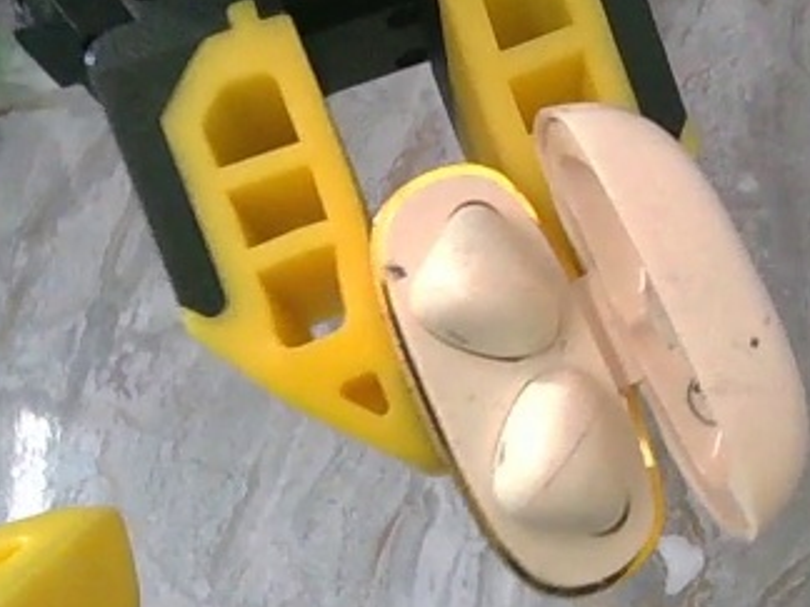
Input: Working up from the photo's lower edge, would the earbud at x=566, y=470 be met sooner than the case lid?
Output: Yes
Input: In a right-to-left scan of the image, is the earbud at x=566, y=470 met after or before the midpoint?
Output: Before
